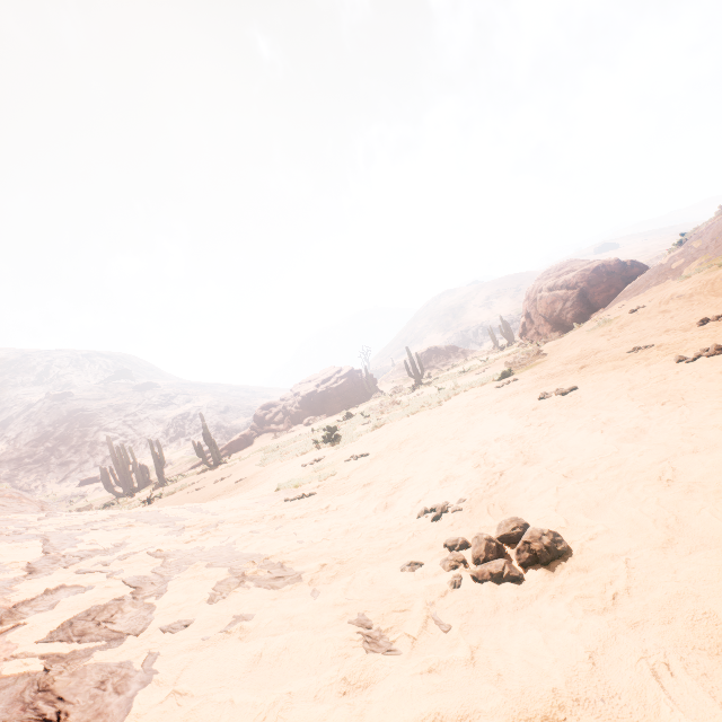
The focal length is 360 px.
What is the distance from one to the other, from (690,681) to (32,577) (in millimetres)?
3164

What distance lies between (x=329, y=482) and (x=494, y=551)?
4561 mm

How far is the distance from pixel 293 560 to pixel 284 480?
6477mm

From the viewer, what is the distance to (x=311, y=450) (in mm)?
12547

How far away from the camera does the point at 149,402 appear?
7125cm

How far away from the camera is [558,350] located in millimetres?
12055

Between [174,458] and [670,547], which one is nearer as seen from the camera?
[670,547]

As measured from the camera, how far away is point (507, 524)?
235cm

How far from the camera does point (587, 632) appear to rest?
131cm

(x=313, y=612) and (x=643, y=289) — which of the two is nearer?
(x=313, y=612)

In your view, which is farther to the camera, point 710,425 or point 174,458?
point 174,458

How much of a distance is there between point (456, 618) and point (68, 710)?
137cm

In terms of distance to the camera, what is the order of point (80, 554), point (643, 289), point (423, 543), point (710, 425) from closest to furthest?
point (423, 543), point (80, 554), point (710, 425), point (643, 289)

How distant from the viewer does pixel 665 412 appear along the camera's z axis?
375 centimetres

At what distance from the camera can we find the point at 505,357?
2216 cm

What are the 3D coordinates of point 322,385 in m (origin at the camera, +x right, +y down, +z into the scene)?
(-4.07, 2.54, 37.78)

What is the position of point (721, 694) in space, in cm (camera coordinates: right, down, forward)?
(99, 92, 99)

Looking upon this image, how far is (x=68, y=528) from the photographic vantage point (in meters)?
3.78

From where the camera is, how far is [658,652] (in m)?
1.16

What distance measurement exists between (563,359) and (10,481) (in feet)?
236

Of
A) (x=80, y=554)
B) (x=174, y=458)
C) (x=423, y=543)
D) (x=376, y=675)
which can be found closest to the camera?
(x=376, y=675)

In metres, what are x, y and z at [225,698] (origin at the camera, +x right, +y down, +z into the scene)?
(-0.42, 1.04, 1.11)

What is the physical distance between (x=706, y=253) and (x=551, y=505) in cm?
1537
